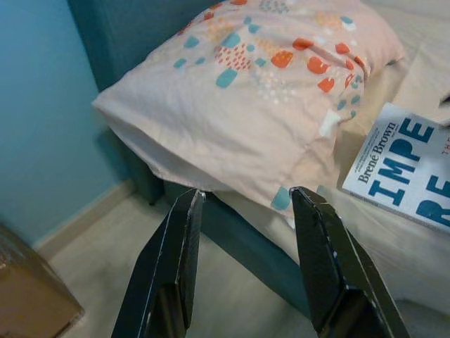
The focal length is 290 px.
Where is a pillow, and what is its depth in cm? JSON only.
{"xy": [254, 84], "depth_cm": 41.3}
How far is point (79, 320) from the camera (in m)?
0.708
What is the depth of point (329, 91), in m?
0.417
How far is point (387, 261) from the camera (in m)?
0.417
